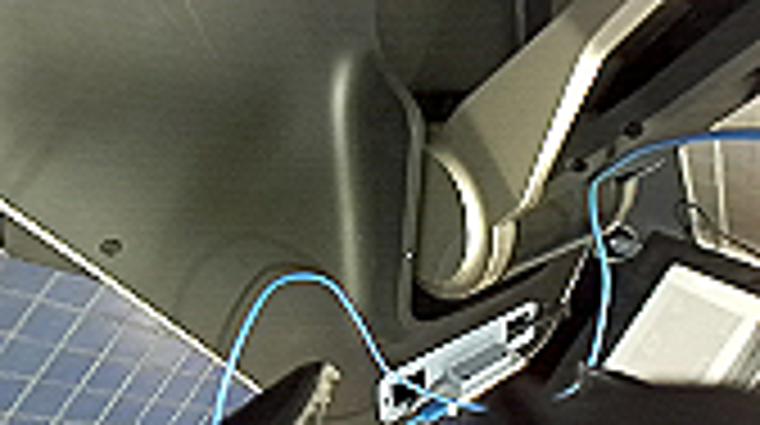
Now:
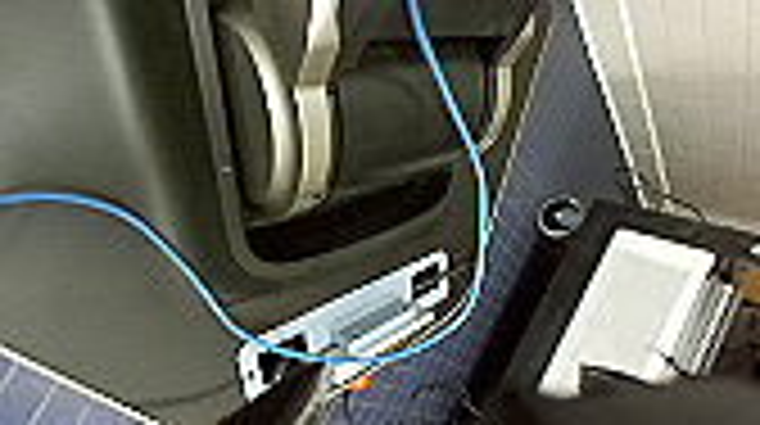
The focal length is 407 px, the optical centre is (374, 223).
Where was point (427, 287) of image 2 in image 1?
[518, 331]
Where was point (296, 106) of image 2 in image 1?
[492, 236]
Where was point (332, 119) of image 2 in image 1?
[514, 243]
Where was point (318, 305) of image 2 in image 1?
[438, 347]
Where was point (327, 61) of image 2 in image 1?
[524, 207]
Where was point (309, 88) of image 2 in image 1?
[505, 225]
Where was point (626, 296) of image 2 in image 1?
[674, 330]
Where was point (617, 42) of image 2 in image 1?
hidden
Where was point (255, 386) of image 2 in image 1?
[388, 410]
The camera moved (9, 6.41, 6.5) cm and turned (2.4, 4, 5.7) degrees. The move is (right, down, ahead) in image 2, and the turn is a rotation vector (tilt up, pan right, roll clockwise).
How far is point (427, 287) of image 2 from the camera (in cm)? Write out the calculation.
Match in image 1: (518, 331)
Lens distortion: small
With the camera's turn undone = (518, 331) rotated by (-2.4, -4, -5.7) degrees = (499, 333)
Shift in x = 499 - 427 = 72 px
Pixels from centre = 499 - 374 = 125 px
Depth = (focal length * move right - pixels from centre * move ahead) / shift = (407 * 9 - 125 * 6.5) / 72 = (3663 - 812.5) / 72 = 2850.5 / 72 = 39.6 cm
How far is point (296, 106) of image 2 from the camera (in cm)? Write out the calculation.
Match in image 1: (492, 236)
Lens distortion: small
With the camera's turn undone = (492, 236) rotated by (-2.4, -4, -5.7) degrees = (463, 242)
Shift in x = 463 - 296 = 167 px
Pixels from centre = 463 - 374 = 89 px
Depth = (focal length * move right - pixels from centre * move ahead) / shift = (407 * 9 - 89 * 6.5) / 167 = (3663 - 578.5) / 167 = 3084.5 / 167 = 18.5 cm
